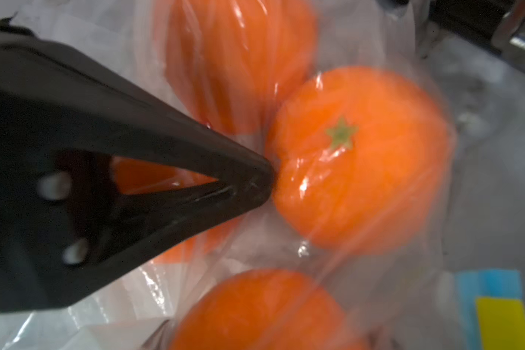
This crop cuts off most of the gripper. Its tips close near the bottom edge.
### Are my finger tips less than 4 centimetres off from the orange located at <361, 141>?
1. Yes
2. No
2.

